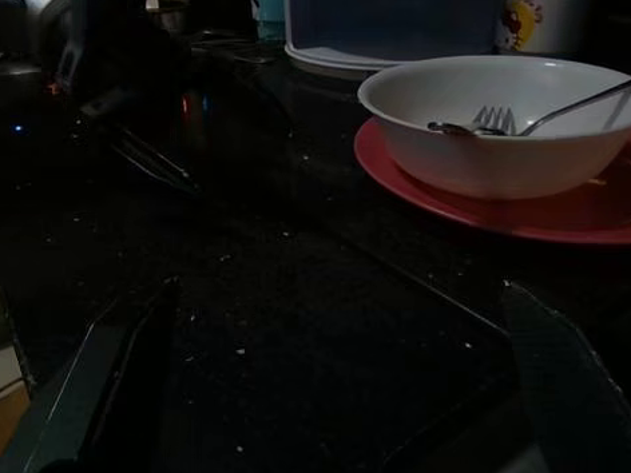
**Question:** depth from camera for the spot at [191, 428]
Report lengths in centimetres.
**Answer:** 17.9

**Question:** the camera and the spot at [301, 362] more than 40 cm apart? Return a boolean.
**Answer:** false

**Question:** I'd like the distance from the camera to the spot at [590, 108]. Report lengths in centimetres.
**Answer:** 31.4

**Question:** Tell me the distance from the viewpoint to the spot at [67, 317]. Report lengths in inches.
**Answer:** 9.0

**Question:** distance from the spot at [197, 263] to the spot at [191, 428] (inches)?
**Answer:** 3.8

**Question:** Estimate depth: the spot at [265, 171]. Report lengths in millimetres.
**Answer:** 347

